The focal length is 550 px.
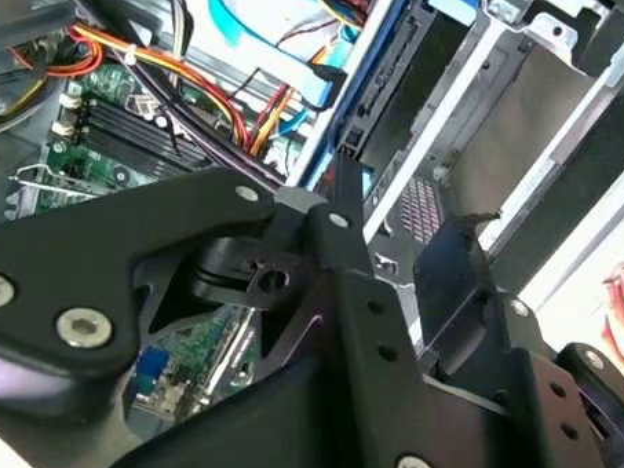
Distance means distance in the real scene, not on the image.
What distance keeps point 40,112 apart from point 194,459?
0.38 metres

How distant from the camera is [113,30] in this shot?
25.9 cm

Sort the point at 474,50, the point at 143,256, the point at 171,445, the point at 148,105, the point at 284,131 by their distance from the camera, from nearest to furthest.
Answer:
1. the point at 171,445
2. the point at 143,256
3. the point at 474,50
4. the point at 284,131
5. the point at 148,105

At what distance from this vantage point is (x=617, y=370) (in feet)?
0.36

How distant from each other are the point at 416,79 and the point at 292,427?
161 millimetres

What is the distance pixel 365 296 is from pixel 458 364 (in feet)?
0.14

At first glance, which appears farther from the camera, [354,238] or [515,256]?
[515,256]

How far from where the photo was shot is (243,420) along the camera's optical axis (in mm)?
68

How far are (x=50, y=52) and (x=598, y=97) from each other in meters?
0.29

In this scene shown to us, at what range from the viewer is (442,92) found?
20.4cm

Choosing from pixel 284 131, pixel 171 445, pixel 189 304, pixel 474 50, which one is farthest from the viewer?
pixel 284 131

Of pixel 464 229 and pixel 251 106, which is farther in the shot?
pixel 251 106

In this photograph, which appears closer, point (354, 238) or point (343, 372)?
point (343, 372)

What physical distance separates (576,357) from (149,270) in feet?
0.28

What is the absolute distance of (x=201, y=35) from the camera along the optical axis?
35.3 centimetres

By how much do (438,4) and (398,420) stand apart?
6.04 inches

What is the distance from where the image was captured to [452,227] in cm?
14.9

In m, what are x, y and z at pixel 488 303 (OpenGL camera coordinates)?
(0.041, -0.016, -0.124)

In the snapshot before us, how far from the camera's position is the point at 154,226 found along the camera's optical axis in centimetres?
8.9

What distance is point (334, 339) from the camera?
0.08 metres

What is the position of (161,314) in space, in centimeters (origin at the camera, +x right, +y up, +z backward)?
(-2.7, -1.5, -10.0)

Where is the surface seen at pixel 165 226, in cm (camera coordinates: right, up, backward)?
(-2.4, 0.1, -9.1)

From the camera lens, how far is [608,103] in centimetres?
18.1
